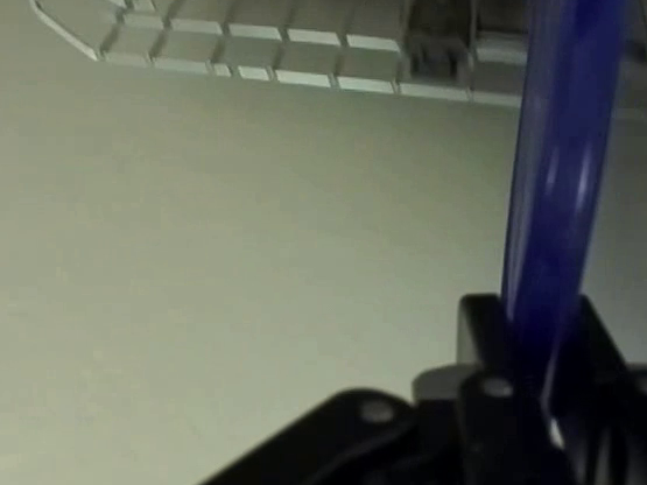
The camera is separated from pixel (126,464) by 49.6 centimeters.
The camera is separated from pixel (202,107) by 73.8 centimeters.
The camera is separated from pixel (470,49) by 57.3 centimeters.
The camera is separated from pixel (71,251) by 61.8 centimeters.
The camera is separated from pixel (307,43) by 63.5 centimeters.
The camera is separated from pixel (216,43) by 62.9 centimeters.
